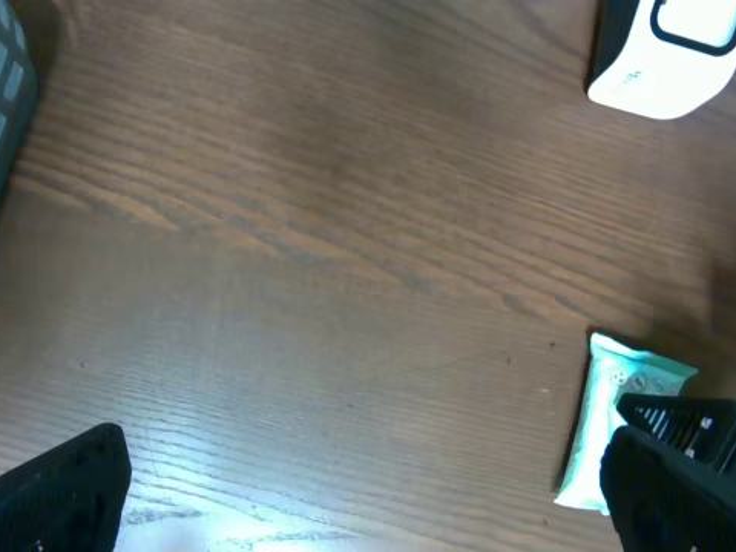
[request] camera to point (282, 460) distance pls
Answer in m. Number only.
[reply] 0.348
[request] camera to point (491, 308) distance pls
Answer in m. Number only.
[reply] 0.382
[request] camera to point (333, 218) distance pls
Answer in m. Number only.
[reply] 0.364
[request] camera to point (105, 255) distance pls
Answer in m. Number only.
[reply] 0.334
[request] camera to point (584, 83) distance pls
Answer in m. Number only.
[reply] 0.408
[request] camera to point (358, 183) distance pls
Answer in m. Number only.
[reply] 0.369
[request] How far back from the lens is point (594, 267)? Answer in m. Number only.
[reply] 0.400
